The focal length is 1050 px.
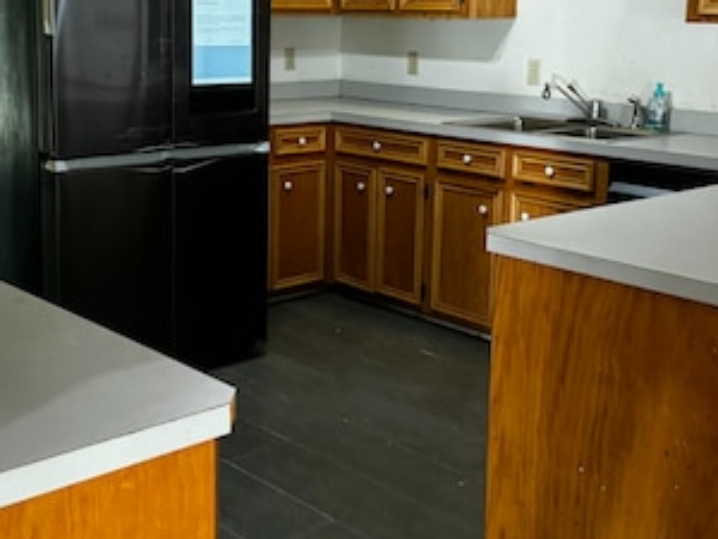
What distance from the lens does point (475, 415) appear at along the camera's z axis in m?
3.48

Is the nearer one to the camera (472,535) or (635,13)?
(472,535)

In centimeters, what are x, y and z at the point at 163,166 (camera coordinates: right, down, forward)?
(-66, -35, 350)

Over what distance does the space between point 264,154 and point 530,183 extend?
3.24ft

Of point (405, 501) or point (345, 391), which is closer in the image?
point (405, 501)

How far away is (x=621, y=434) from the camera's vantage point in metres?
2.07

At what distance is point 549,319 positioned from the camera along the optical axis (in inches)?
84.4

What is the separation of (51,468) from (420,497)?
1981 millimetres

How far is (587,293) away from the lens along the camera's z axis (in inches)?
81.3

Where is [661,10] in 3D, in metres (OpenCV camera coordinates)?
(1.17, -1.01, 4.05)

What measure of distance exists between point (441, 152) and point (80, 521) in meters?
3.26

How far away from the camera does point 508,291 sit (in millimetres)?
2202

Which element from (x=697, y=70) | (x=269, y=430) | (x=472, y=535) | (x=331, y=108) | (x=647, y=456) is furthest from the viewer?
(x=331, y=108)

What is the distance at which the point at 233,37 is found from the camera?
3.61 metres

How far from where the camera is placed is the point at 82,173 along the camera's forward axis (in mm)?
3302

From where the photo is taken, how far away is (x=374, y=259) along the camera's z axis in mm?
4587

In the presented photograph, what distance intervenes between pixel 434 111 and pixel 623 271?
2.84m

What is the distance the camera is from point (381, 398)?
3.60 m

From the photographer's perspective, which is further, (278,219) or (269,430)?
(278,219)

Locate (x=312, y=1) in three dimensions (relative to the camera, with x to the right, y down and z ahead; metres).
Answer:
(-0.21, -1.23, 4.71)

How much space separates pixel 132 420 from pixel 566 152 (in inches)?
113

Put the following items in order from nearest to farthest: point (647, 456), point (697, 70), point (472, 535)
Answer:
point (647, 456)
point (472, 535)
point (697, 70)

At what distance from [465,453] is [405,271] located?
4.58ft
